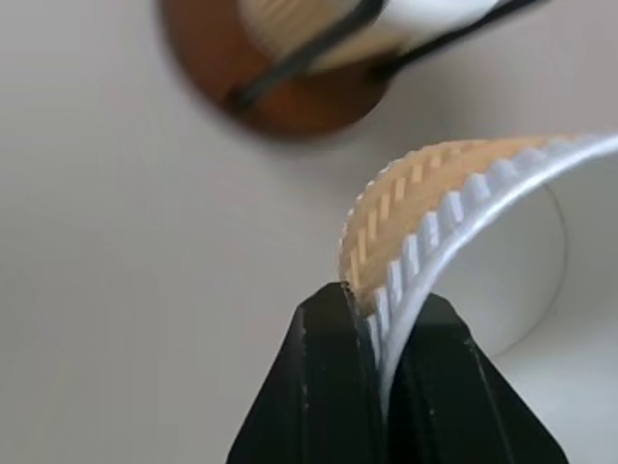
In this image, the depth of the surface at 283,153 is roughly 0.28 m.
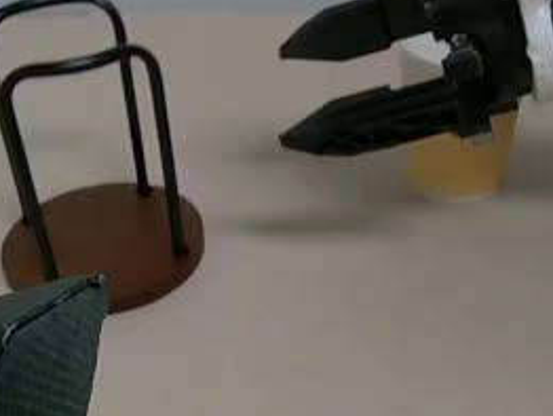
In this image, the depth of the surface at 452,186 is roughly 0.45 m.
